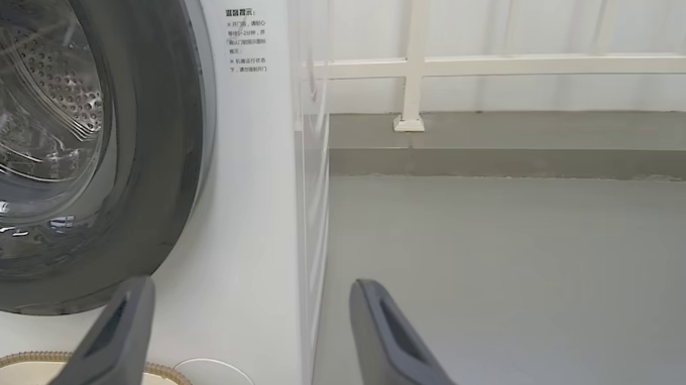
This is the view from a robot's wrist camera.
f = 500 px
Operator: Which has the lower depth value, the surface at (502, 353) or the door seen at (158, 82)? Reply in plain English.
Robot: Should be the door seen at (158, 82).
Operator: For the surface at (276, 382) and the white railing seen at (602, 63), which is farther from the camera? Reply in plain English.
Robot: Farther: the white railing seen at (602, 63)
Operator: Would you say the surface at (608, 61) or the surface at (190, 164) is farther from the camera? Reply in plain English.
Robot: The surface at (608, 61) is further away.
Operator: What's the range from the camera to the surface at (481, 97)? Reply in plain English.
Robot: I'd say 1331 mm.
